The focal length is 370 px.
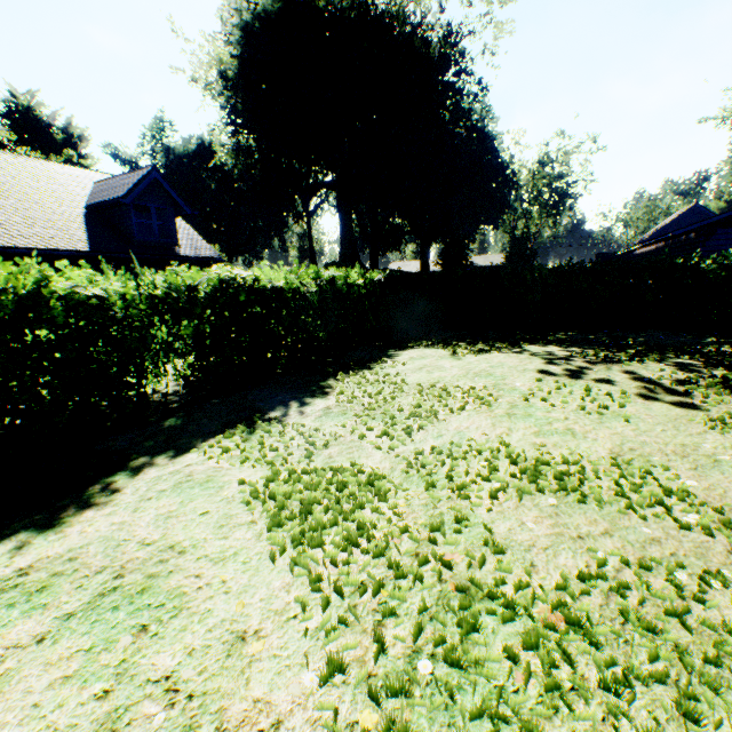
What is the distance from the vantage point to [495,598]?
88.0 inches

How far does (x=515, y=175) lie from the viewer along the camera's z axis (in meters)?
49.8

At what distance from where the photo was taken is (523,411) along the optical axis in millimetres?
5516

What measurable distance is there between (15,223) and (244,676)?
16.5 metres

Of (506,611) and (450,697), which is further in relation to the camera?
(506,611)

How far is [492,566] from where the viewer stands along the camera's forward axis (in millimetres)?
2572

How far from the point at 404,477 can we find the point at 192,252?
17086 millimetres

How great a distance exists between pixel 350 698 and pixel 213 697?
68 cm

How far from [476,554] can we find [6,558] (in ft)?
11.6

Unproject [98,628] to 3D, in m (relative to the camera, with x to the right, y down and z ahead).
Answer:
(-1.60, 1.57, 2.20)

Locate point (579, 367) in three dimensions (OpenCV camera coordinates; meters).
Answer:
(4.54, 0.04, 7.79)

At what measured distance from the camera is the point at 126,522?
3.16m

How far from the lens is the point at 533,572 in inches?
99.4

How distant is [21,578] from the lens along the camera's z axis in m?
2.57

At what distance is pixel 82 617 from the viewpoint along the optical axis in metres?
2.28

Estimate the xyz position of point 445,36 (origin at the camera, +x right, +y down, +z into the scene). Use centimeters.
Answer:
(555, -2305, 2556)

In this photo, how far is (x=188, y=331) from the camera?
6531 millimetres

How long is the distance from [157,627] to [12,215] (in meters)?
16.3

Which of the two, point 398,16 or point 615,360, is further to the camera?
point 398,16

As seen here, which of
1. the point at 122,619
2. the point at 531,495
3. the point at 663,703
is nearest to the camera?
the point at 663,703

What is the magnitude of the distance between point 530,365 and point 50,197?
18460mm

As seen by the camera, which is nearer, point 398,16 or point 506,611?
point 506,611

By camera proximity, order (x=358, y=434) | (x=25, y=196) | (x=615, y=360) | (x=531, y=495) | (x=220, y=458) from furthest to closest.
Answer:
(x=25, y=196) > (x=615, y=360) > (x=358, y=434) > (x=220, y=458) > (x=531, y=495)
